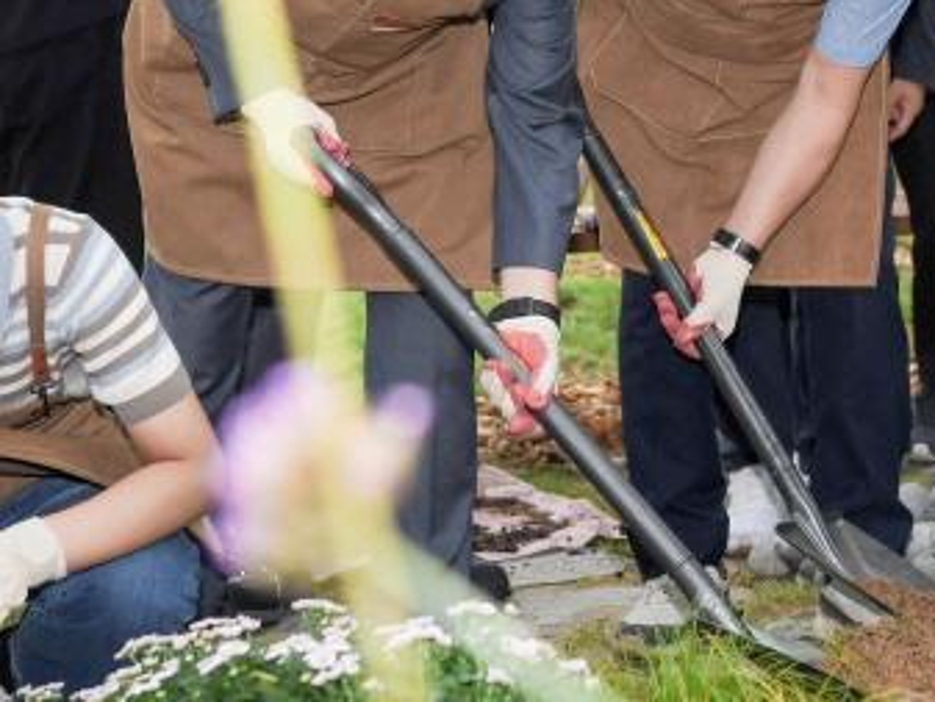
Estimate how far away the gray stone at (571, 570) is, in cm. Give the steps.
Edge pixels: (508, 574), (627, 562)
Real size ~ 26.5 cm
Apparent size = sqrt((627 - 508)**2 + (574 - 562)**2) = 120 px
Focal length ~ 4000 px
Depth = focal length * real size / apparent size = 4000 * 26.5 / 120 = 883.3 cm
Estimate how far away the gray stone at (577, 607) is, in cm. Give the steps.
Edge pixels: (513, 604), (635, 597)
Real size ~ 25.4 cm
Apparent size = sqrt((635 - 513)**2 + (604 - 597)**2) = 122 px
Depth = focal length * real size / apparent size = 4000 * 25.4 / 122 = 832.8 cm
